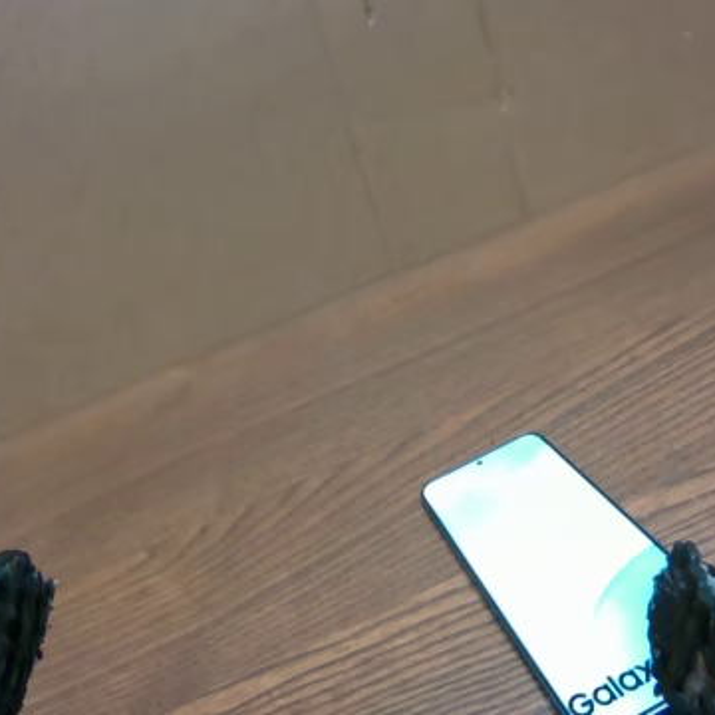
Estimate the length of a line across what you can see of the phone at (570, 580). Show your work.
True span ≈ 7.4 cm
Endpoints: (504, 624), (644, 534)
Span in the image = √((644 − 504)² + (624 − 534)²) = 166 px
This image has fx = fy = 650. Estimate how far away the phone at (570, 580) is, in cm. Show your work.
Depth = focal length × true span ÷ span in the image = 650 × 7.4 ÷ 166 = 29.0 cm
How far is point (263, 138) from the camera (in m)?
0.56
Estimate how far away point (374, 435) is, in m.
0.42
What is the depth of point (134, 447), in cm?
51.7
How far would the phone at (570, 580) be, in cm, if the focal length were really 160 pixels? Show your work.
Depth = focal length × true span ÷ span in the image = 160 × 7.4 ÷ 166 = 7.1 cm
